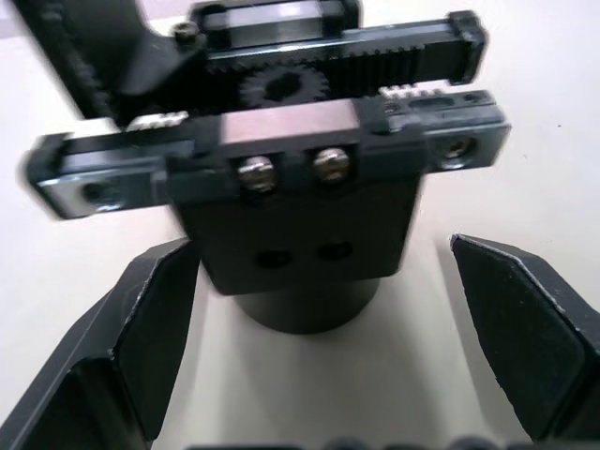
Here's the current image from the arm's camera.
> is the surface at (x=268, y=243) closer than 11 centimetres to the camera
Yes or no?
Yes.
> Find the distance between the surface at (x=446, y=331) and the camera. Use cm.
About 9.5 centimetres.
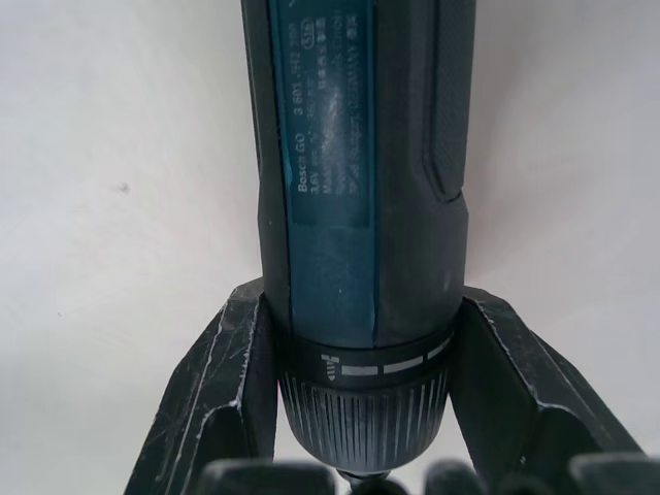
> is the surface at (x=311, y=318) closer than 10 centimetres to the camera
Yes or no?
Yes.
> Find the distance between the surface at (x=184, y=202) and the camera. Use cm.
About 9.1 centimetres.
